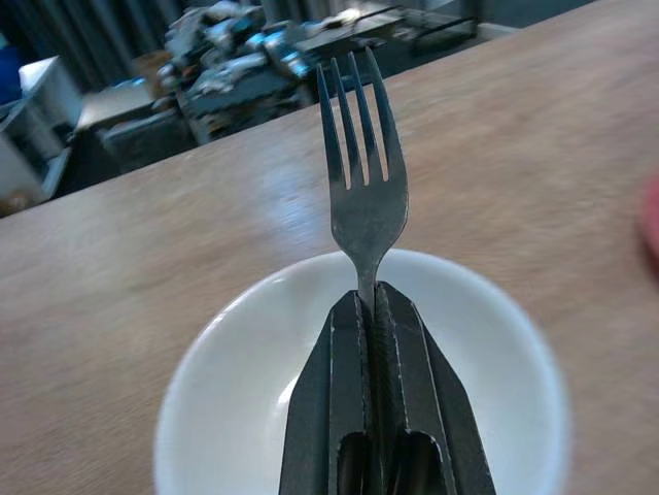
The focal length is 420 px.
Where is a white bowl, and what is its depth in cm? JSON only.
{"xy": [200, 430], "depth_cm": 17.3}
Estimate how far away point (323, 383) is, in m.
0.08
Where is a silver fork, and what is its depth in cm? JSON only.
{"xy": [369, 211], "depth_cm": 12.2}
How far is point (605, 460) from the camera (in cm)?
15.1
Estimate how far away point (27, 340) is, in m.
0.28
